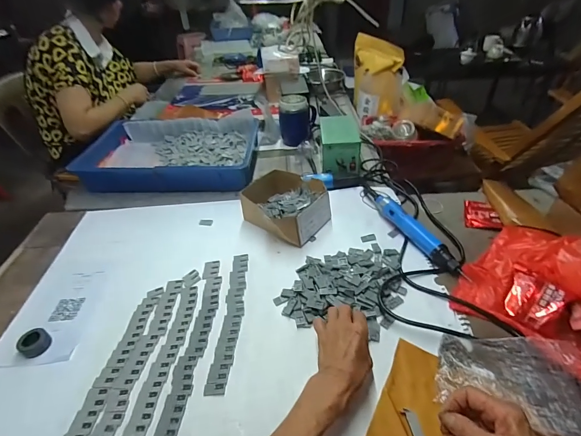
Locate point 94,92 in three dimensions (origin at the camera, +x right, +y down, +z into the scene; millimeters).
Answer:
(-743, -476, 1219)

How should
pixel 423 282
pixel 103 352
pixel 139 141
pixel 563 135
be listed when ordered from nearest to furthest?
pixel 103 352, pixel 423 282, pixel 139 141, pixel 563 135

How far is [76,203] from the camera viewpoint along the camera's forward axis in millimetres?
795

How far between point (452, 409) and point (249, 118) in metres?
0.868

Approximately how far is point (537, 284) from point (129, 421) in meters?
0.599

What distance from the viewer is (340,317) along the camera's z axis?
433mm

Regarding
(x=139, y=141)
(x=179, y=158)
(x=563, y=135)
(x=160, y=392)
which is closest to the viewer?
(x=160, y=392)

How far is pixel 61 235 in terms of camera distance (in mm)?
731

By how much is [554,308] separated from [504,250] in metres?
0.140

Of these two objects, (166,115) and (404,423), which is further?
(166,115)

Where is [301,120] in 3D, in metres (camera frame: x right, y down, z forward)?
(0.034, -0.296, 0.976)

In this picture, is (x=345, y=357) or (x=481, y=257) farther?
(x=481, y=257)

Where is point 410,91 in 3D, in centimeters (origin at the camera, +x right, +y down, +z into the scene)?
(43.3, -45.4, 115.8)

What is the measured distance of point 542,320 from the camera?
45.7 centimetres

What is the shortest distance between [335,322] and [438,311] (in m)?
0.192

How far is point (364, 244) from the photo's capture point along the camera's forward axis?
634 millimetres

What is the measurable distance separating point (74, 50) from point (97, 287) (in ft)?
3.344

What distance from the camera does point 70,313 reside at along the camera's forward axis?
54.3 centimetres

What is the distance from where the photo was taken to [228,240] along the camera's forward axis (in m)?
0.669

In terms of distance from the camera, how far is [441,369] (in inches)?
17.10

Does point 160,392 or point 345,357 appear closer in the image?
point 345,357

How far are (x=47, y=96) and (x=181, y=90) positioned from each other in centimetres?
54.6

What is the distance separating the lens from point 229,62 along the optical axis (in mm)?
1959
